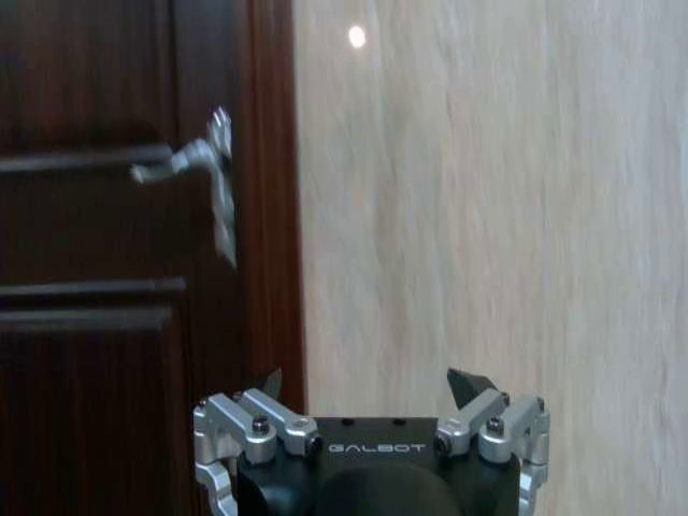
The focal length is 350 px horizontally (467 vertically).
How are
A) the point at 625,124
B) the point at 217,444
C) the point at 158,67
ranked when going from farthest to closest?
1. the point at 158,67
2. the point at 625,124
3. the point at 217,444

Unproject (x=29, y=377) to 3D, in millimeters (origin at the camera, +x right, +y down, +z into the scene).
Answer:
(-479, 131, 520)

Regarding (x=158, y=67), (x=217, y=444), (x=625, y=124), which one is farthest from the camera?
(x=158, y=67)

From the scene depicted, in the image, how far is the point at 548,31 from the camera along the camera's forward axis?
342mm

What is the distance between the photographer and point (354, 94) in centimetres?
36.3

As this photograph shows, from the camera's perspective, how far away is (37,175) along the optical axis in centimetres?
50.8

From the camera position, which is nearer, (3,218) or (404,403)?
(404,403)

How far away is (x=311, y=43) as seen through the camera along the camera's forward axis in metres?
0.368

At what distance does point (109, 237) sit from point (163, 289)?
10.0cm

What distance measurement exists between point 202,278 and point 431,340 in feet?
1.046

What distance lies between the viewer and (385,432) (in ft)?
0.436

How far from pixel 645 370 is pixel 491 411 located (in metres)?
0.317

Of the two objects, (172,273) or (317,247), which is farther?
(172,273)

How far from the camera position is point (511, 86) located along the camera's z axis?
348mm

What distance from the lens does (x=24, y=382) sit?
522 mm

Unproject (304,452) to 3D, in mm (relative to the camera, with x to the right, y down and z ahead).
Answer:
(-15, 50, 121)

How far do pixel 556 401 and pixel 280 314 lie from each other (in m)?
0.293

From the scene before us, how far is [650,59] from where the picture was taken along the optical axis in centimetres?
33.5

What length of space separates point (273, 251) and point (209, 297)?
185mm

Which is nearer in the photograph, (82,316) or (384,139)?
(384,139)

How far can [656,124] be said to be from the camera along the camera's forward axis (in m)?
0.337

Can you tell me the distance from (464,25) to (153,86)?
16.18 inches

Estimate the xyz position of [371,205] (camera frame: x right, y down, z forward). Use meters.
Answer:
(0.025, -0.045, 0.366)
